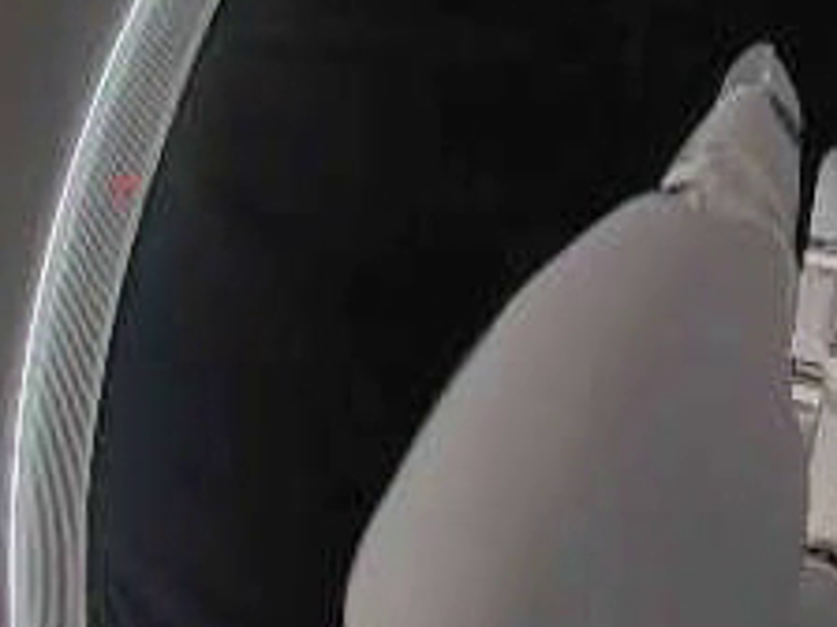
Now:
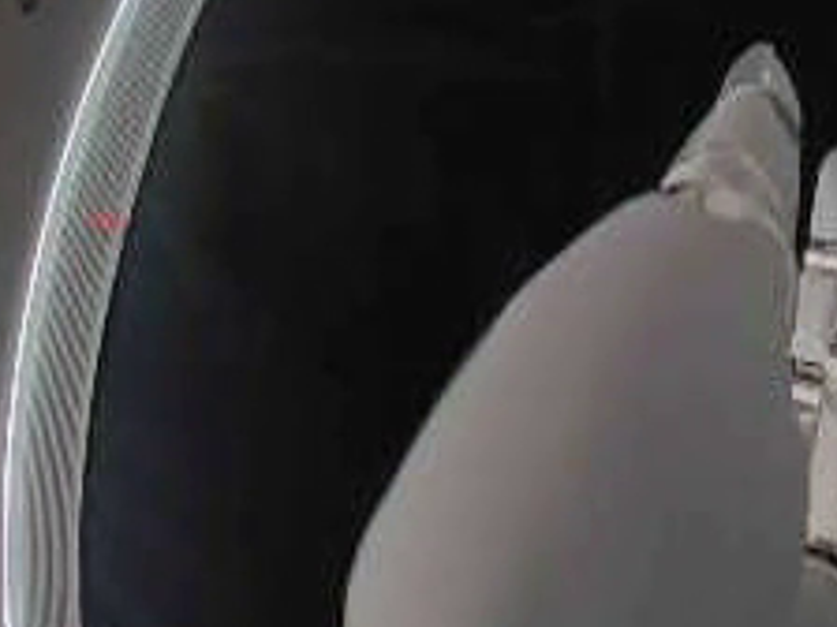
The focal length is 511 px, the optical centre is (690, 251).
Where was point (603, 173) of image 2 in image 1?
[628, 172]
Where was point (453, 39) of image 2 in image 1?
[483, 27]
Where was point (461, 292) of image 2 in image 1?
[483, 281]
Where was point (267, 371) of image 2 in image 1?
[285, 344]
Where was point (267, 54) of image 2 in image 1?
[295, 29]
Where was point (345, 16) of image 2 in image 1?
out of view
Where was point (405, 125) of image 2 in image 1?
[432, 110]
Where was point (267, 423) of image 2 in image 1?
[283, 396]
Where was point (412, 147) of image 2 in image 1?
[439, 132]
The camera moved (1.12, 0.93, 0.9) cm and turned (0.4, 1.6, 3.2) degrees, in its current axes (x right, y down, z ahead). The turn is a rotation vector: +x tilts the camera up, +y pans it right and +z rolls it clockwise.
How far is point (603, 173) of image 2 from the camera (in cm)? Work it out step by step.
Match in image 1: (628, 172)
Lens distortion: too large to triangulate
Depth: about 75.8 cm
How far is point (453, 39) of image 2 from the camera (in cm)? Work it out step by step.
Match in image 1: (483, 27)
Lens distortion: too large to triangulate
Depth: about 88.0 cm
